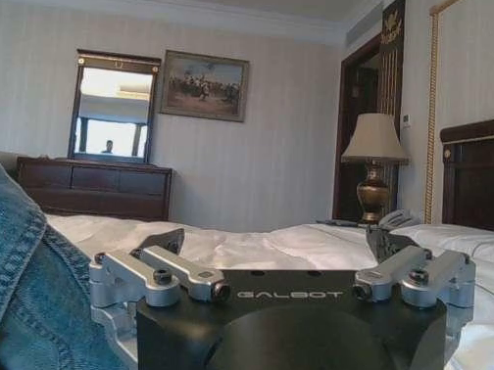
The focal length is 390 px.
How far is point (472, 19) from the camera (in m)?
2.069
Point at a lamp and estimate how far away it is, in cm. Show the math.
Location: (374, 141)
Edge pixels: (360, 114), (387, 198)
Size in pixels = √((387 - 360)² + (198 - 114)²) = 88 px
Actual size ≈ 58.2 cm
Depth = focal length · actual size / size in pixels = 390 · 58.2 / 88 = 257.9 cm
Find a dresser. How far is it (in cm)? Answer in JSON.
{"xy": [65, 185], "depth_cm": 295.4}
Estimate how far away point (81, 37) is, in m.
3.518
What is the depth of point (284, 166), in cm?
377.7
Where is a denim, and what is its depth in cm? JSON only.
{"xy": [22, 326], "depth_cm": 22.1}
